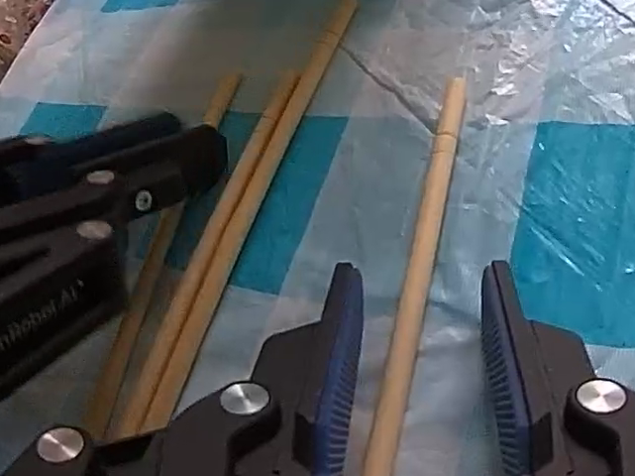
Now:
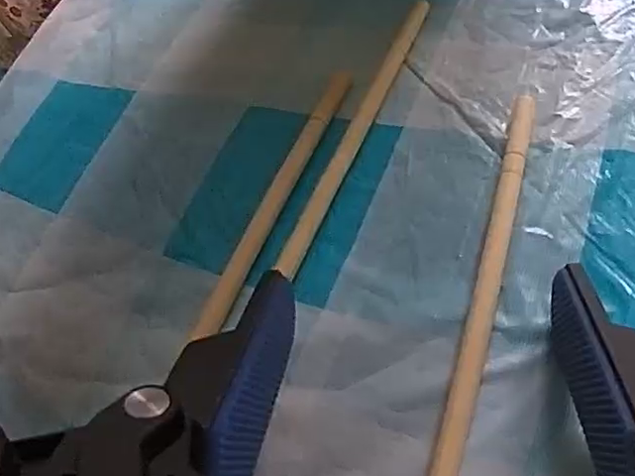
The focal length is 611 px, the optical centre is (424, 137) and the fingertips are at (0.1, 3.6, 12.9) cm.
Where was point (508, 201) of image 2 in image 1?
[439, 182]
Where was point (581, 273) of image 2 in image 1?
[502, 264]
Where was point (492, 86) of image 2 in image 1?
[431, 70]
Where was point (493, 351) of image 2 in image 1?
[431, 326]
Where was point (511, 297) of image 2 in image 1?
[450, 271]
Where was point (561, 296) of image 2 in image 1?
[486, 283]
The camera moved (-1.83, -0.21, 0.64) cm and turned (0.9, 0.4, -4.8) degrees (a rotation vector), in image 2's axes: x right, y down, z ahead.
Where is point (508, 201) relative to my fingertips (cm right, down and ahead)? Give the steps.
Same point in image 1: (439, 182)
Lens distortion: small
Without the rotation = (439, 182) rotated by (-0.9, -0.4, 4.8) degrees = (431, 193)
Shift in x = 431 - 508 = -77 px
Pixels from centre = 431 - 424 = 7 px
Depth = (focal length × move right - pixels from centre × move ahead) / shift = (611 × (-1.83) - 7 × 0.64) / (-77) = (-1118.13 - 4.48) / (-77) = -1122.61 / (-77) = 14.6 cm
Right of the camera = (x - centre x) × depth / focal length = (508 - 424) × 14.6 / 611 = 2.0 cm
Down from the camera = (y - centre y) × depth / focal length = (201 - 137) × 14.6 / 611 = 1.5 cm
Offset = (right, down, depth) - fingertips = (2.0, 1.5, 14.6) - (0.1, 3.6, 12.9) = (1.9, -2.1, 1.7) cm
If I closed now, would that point be between the fingertips? no
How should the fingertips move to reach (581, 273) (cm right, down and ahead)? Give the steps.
Same point in image 1: (502, 264)
Lens distortion: small
Without the rotation = (502, 264) rotated by (-0.9, -0.4, 4.8) degrees = (487, 280)
Shift in x = 487 - 581 = -94 px
Pixels from centre = 487 - 424 = 63 px
Depth = (focal length × move right - pixels from centre × move ahead) / shift = (611 × (-1.83) - 63 × 0.64) / (-94) = (-1118.13 - 40.32) / (-94) = -1158.45 / (-94) = 12.3 cm
Right of the camera ≈ 3.3 cm
Down from the camera ≈ 2.8 cm
Offset = (right, down, depth) - fingertips = (3.3, 2.8, 12.3) - (0.1, 3.6, 12.9) = (3.2, -0.8, -0.6) cm
If I closed now, would that point be between the fingertips? maybe
